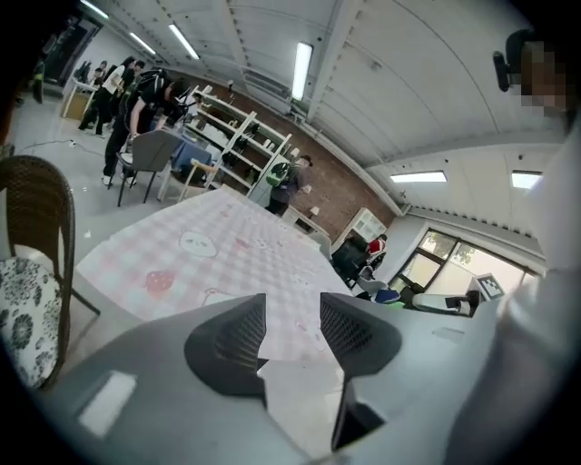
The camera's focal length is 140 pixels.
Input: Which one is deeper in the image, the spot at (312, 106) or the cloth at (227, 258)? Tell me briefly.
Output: The spot at (312, 106) is deeper.
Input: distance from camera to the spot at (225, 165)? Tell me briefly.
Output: Approximately 9.1 ft.
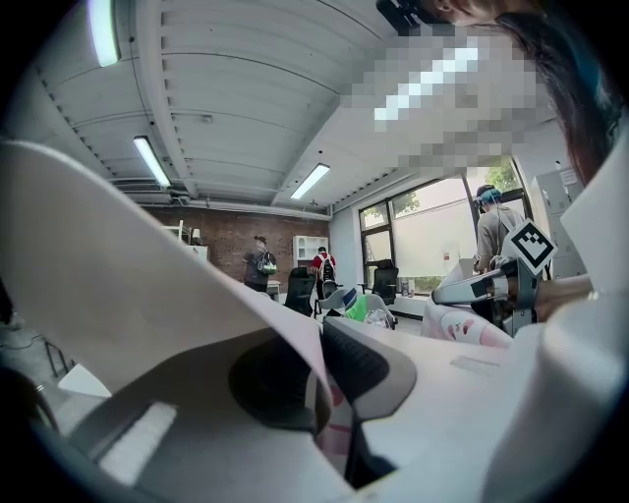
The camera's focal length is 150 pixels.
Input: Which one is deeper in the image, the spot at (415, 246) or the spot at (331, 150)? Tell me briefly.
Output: The spot at (415, 246) is deeper.
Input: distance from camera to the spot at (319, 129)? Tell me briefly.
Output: Approximately 4.9 ft.
